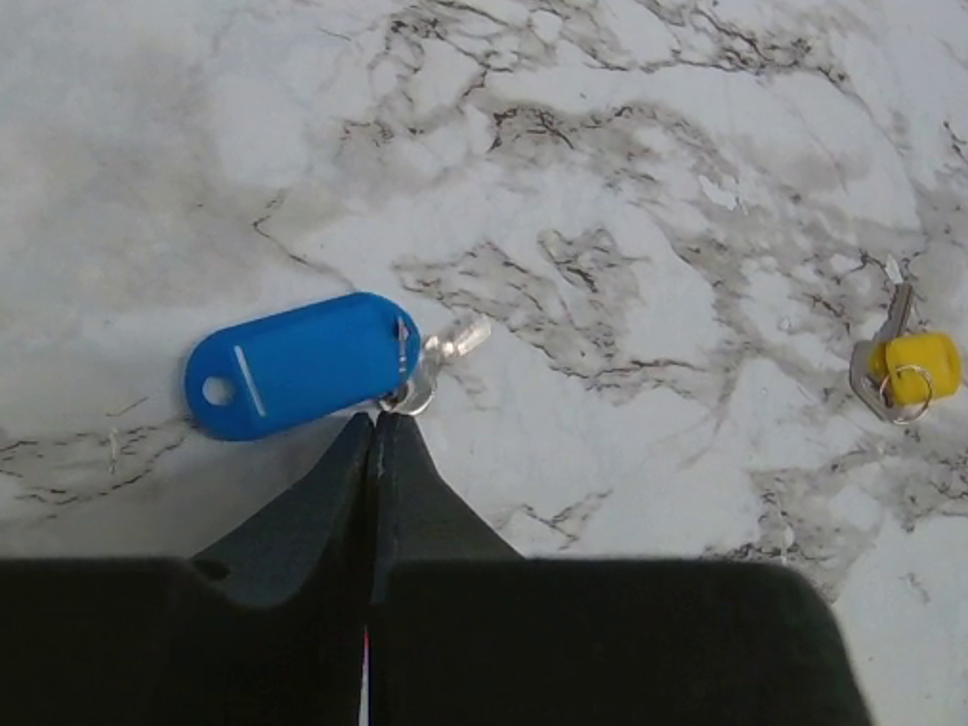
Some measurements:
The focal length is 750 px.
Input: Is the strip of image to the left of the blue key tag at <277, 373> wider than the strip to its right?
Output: no
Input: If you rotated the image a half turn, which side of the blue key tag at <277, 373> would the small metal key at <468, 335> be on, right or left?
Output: left
